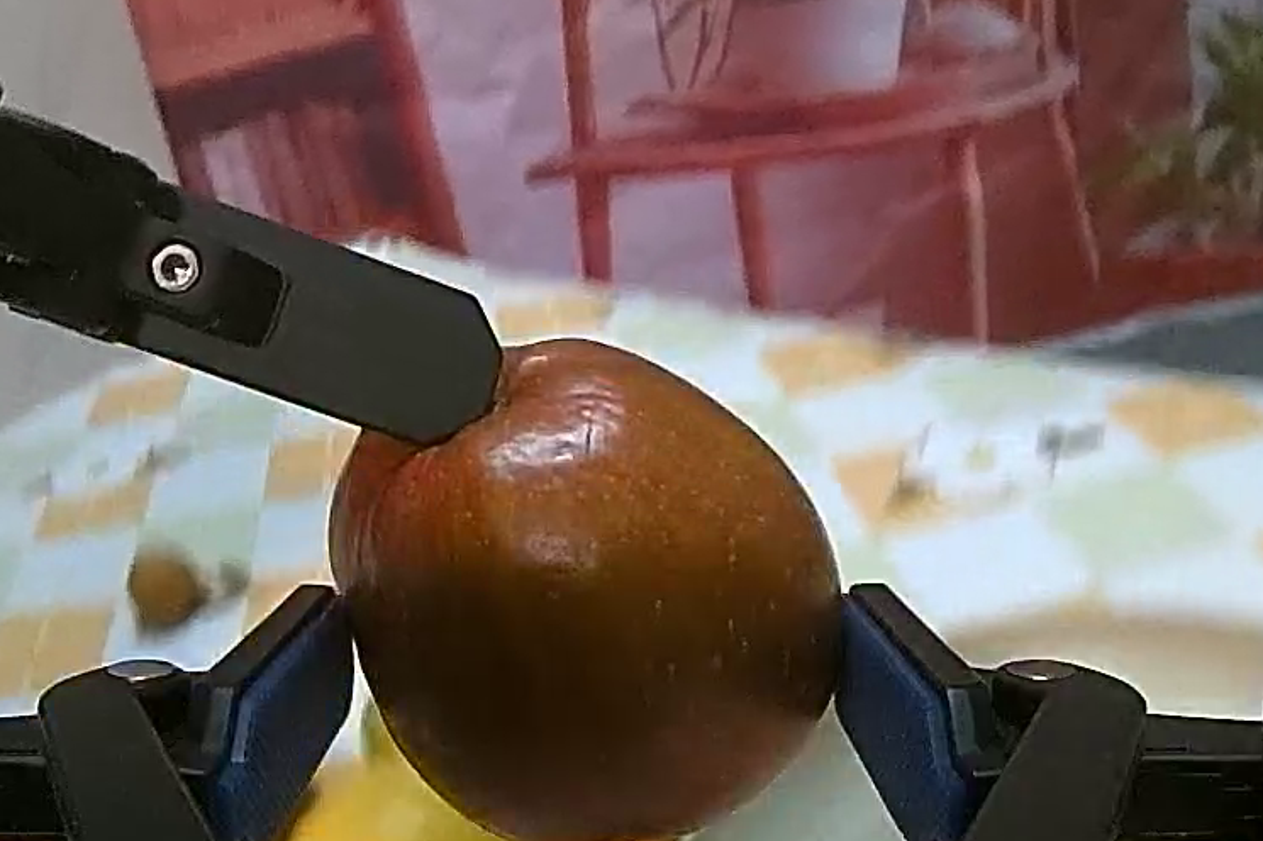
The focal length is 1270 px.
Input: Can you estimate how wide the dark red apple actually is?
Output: 2.0 in
